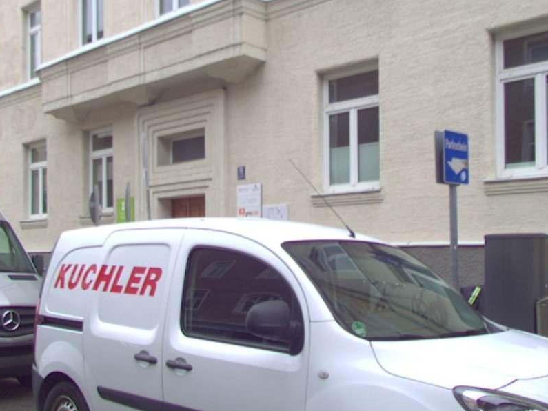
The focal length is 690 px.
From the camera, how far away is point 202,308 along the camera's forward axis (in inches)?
167

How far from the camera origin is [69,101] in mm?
15547

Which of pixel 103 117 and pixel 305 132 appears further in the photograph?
pixel 103 117

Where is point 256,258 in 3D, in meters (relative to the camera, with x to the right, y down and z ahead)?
(-0.10, 0.30, 3.95)

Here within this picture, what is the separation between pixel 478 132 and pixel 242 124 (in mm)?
4577

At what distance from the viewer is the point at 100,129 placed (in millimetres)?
16017

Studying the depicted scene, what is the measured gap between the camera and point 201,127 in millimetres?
13476

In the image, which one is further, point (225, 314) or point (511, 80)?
point (511, 80)

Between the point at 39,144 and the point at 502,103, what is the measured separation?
12396 millimetres

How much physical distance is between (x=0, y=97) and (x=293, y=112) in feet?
34.9

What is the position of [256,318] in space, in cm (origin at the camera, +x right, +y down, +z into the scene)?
(-10, 63, 390)

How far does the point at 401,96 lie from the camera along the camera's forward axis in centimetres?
1048

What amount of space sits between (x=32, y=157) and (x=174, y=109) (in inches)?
249

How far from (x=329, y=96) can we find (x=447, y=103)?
7.71 feet

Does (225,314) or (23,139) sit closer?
(225,314)

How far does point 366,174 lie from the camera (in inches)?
440

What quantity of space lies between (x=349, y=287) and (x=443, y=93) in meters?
7.25

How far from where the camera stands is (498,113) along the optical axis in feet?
31.8

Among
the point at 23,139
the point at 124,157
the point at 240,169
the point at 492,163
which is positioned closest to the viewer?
the point at 492,163

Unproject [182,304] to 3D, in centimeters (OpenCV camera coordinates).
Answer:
(-55, 58, 408)

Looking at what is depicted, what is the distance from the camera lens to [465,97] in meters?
9.81

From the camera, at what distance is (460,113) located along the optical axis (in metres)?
9.85

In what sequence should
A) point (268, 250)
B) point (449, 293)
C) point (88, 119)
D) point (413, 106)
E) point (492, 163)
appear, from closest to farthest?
point (268, 250) < point (449, 293) < point (492, 163) < point (413, 106) < point (88, 119)
